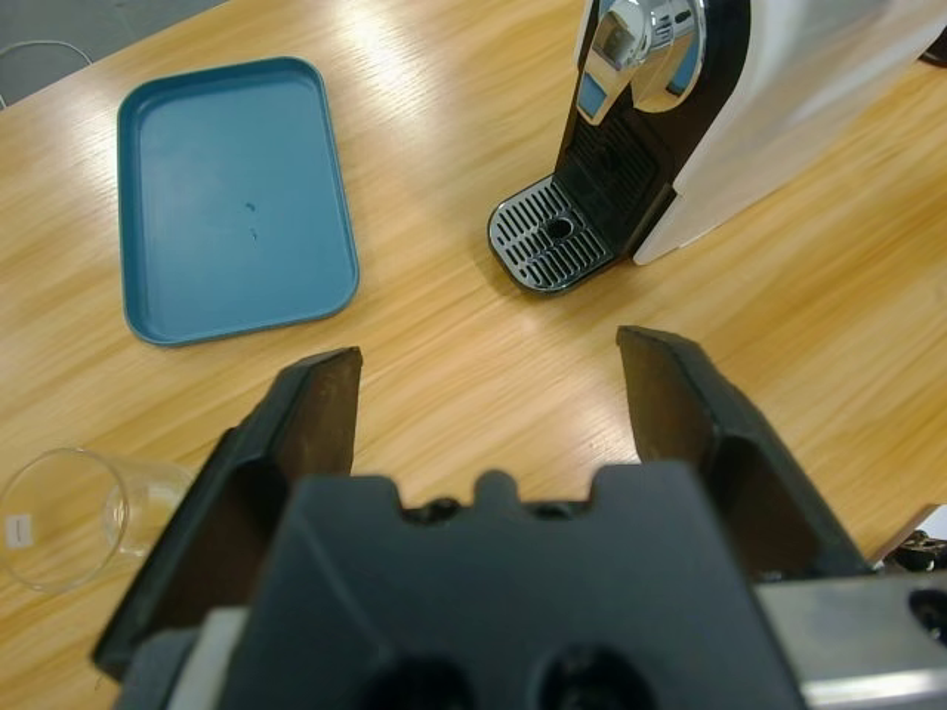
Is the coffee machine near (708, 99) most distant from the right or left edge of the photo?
left

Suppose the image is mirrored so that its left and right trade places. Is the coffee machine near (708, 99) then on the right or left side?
left

